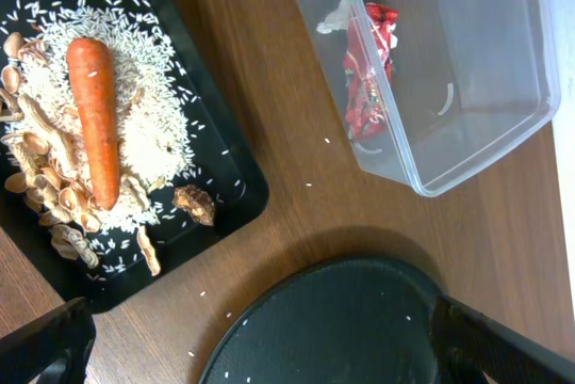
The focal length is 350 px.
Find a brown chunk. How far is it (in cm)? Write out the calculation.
Pixel: (193, 201)
Endpoints: (176, 188), (213, 217)
Apparent size = √((213 − 176)² + (217 − 188)²) = 47 px
True size ≈ 4.2 cm
Distance from the camera = focal length × true size / apparent size = 350 × 4.2 / 47 = 31.3 cm
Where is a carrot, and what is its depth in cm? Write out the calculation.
Pixel: (88, 57)
Endpoints: (86, 39), (111, 206)
Apparent size = √((111 − 86)² + (206 − 39)²) = 169 px
True size ≈ 12.8 cm
Distance from the camera = focal length × true size / apparent size = 350 × 12.8 / 169 = 26.5 cm
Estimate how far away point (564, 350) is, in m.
0.594
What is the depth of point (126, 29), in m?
0.275
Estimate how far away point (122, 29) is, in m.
0.274
